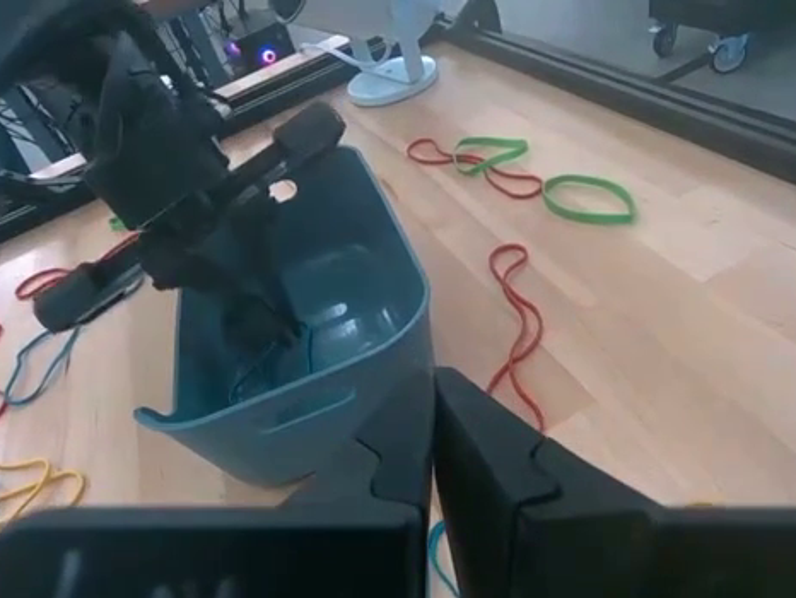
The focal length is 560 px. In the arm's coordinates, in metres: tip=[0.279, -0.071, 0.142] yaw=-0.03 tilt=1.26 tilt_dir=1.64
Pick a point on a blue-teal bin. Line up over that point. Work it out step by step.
Blue-teal bin: pixel (349, 308)
Spot straight below the gripper: below the image
Error right in the image ≈ -0.076 m
Error up in the image ≈ 0.211 m
Image right, in the arm's axes = (cos(yaw), sin(yaw)) = (cos(-0.03), sin(-0.03)) = (1.000, -0.030)
Image up, in the arm's axes = (-sin(yaw), cos(yaw)) = (0.030, 1.000)
Move = error right × image right + error up × image up = -0.076 × (1.000, -0.030) + 0.211 × (0.030, 1.000) = (-0.070, 0.213) m
Target = tip + move = (0.279, -0.071) + (-0.070, 0.213) = (0.209, 0.142) m
Distance to move = √((-0.070)² + 0.213²) = 0.224 m
Lined up before the move (within 0.02 m)? 0.224 ≥ 0.02, so no
